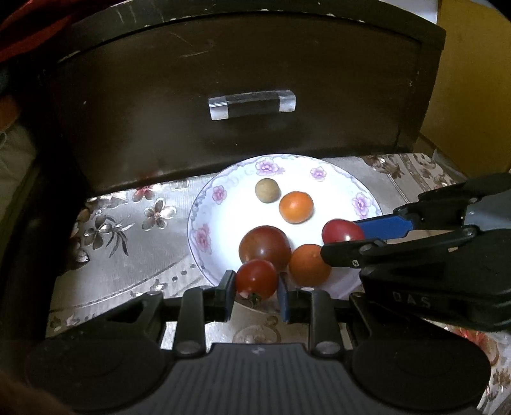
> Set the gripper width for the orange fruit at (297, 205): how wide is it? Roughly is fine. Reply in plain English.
The physical width of the orange fruit at (297, 205) comes out to 3 cm.
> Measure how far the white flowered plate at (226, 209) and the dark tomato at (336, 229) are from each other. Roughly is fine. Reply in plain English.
From the white flowered plate at (226, 209) to the dark tomato at (336, 229) it is 12 cm.
